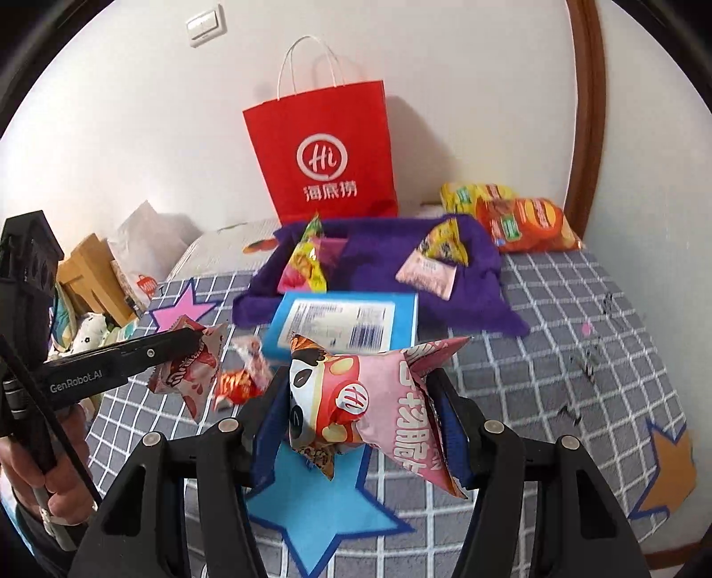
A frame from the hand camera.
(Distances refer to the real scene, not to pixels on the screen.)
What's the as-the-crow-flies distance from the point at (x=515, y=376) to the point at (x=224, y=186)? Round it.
The actual distance between the point at (x=515, y=376) and the point at (x=224, y=186) is close to 68 cm.
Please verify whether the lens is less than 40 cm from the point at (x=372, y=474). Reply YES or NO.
YES
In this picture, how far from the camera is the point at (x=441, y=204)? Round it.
Measured from the camera, the point at (x=441, y=204) is 55 cm away.
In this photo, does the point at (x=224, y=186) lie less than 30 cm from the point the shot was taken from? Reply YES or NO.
NO
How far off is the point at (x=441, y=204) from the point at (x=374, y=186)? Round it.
The point at (x=374, y=186) and the point at (x=441, y=204) are 19 cm apart.
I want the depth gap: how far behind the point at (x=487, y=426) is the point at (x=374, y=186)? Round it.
Along the optical axis, the point at (x=374, y=186) is offset behind the point at (x=487, y=426) by 37 cm.
